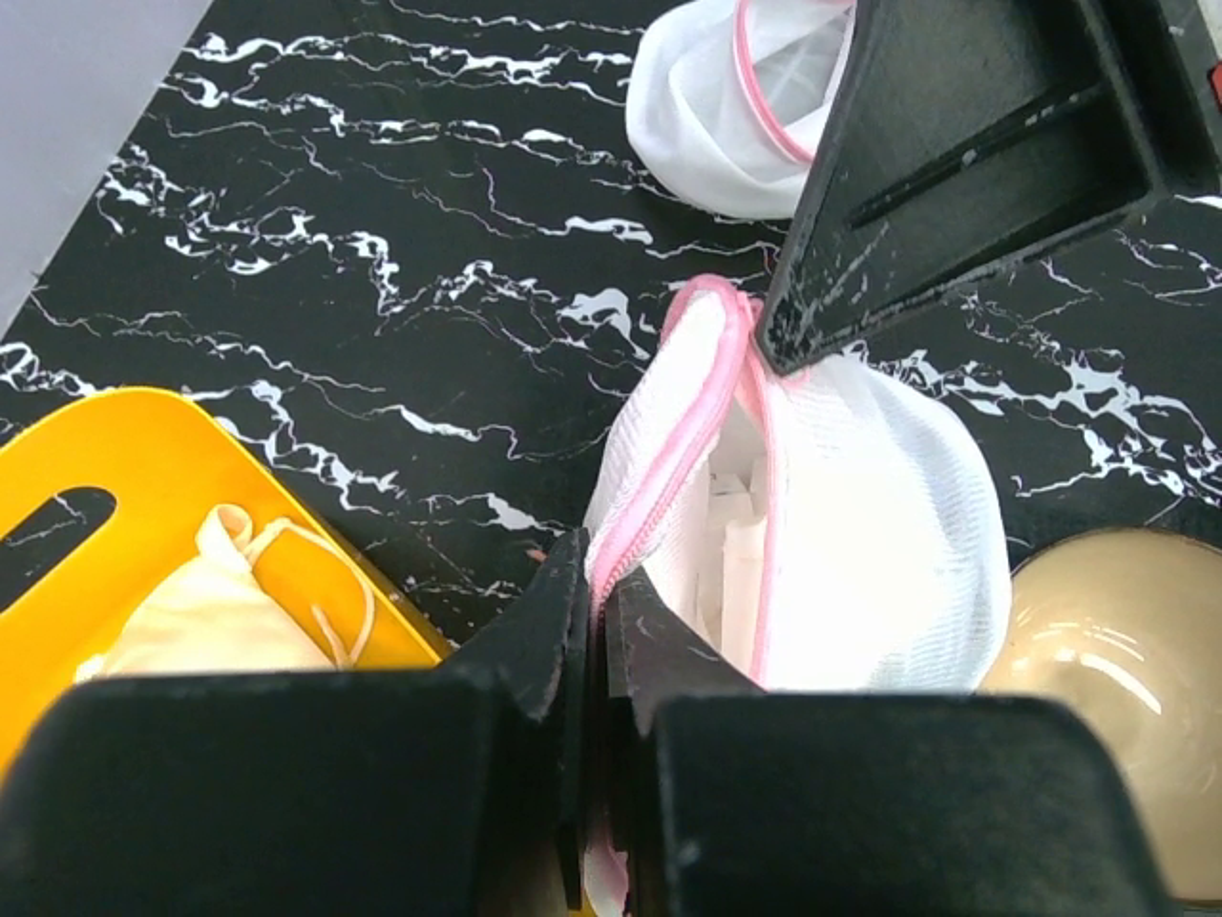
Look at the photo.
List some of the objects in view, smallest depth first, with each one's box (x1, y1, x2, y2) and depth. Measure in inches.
- beige bowl: [981, 529, 1222, 902]; 12.1 in
- yellow plastic basket: [0, 388, 447, 774]; 12.8 in
- cream drawstring pouch: [76, 504, 374, 682]; 13.0 in

